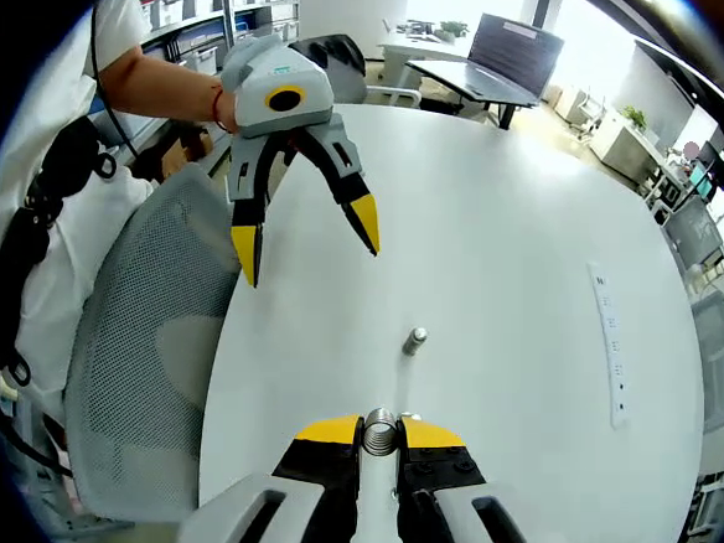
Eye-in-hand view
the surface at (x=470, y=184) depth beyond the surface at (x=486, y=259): 8.8 cm
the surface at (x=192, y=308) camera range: 29.1 cm
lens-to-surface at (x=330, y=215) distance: 38.7 cm
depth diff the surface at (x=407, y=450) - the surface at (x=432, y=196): -34.0 cm
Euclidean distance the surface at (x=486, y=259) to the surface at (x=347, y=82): 108.0 cm
